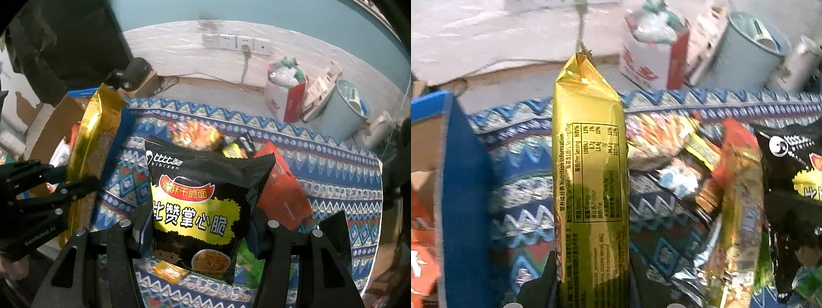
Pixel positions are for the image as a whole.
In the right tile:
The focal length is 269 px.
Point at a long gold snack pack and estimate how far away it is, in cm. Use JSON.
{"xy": [592, 201], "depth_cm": 10.0}
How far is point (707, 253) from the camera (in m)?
0.244
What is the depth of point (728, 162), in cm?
24.6
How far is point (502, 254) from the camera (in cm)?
24.8
